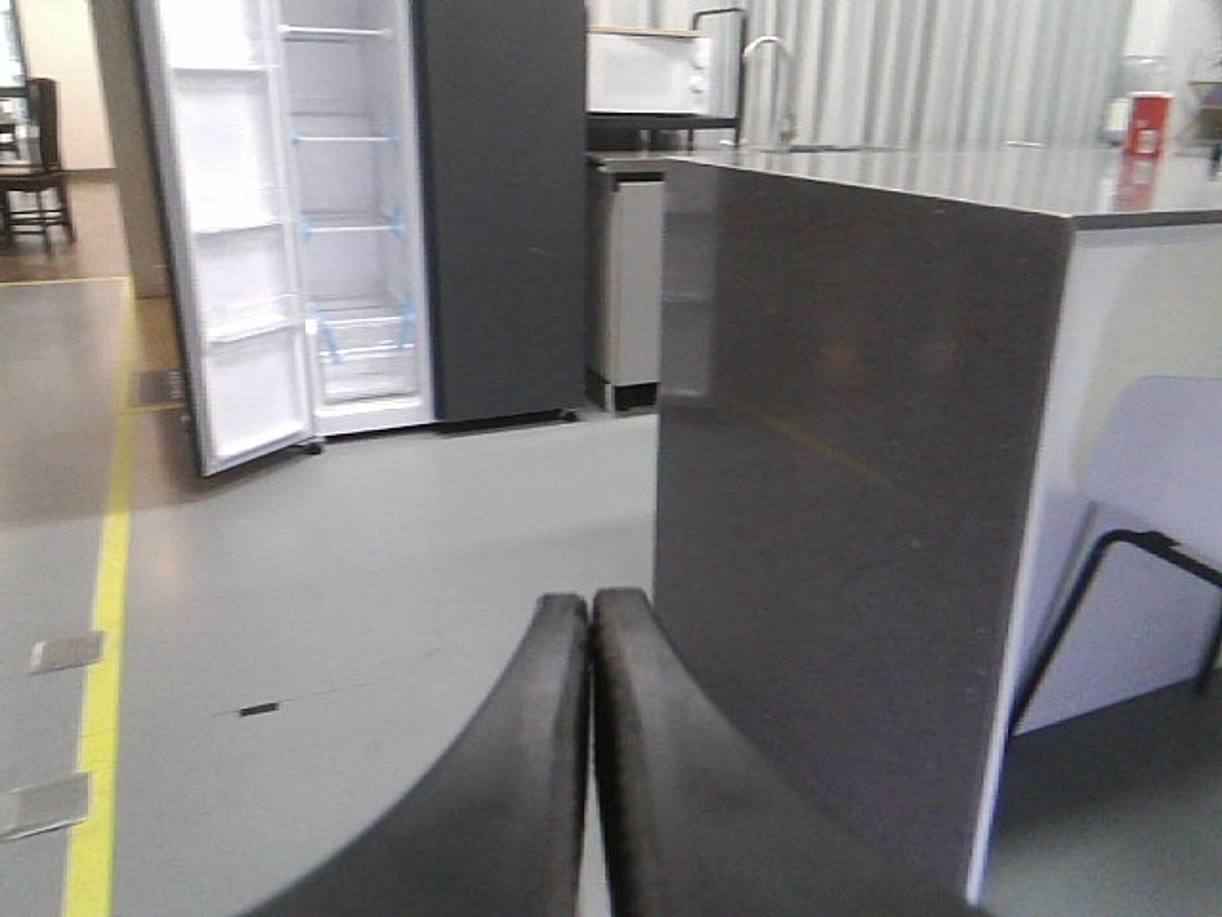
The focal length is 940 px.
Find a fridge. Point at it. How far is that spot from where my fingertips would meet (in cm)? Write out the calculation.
Where the fingertips would meet: pixel (590, 652), depth ≈ 12.0 cm
Fridge: pixel (367, 161), depth ≈ 312.6 cm
Ahead = object depth − fingertip depth = 312.6 − 12.0 = 300.6 cm
Right of the fingertips ≈ -72.8 cm
Down from the fingertips ≈ -87.1 cm
Total distance = √(ahead² + right² + down²) = √(300.6² + (-72.8)² + (-87.1)²) = 321.3 cm
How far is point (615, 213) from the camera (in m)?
2.95
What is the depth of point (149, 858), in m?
1.33
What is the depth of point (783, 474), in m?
1.35
